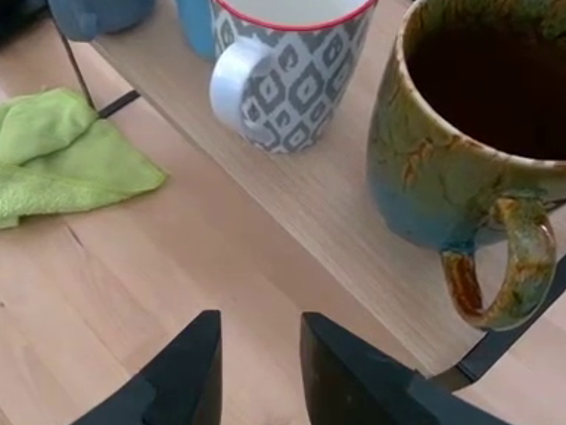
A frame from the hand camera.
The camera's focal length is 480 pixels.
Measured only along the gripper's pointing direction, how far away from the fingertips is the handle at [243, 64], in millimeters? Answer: 146 millimeters forward.
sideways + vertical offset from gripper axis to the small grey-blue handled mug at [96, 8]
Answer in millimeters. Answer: To center the small grey-blue handled mug at [96, 8] on the tool axis, the gripper moves 100 millimeters left and 96 millimeters up.
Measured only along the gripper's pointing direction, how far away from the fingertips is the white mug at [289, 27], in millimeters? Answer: 132 millimeters forward.
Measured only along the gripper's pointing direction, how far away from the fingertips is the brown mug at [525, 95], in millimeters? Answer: 136 millimeters forward.
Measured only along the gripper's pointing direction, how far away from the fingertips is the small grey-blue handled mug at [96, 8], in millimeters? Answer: 276 millimeters forward.
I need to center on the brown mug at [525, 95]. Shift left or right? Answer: I'd say right.
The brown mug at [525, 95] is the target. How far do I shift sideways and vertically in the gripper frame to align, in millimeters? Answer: The in-plane displacement from the gripper axis to the brown mug at [525, 95] amounts to 130 millimeters right and 45 millimeters up.
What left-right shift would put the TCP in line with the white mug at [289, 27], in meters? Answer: 0.018 meters right to line up with the white mug at [289, 27].
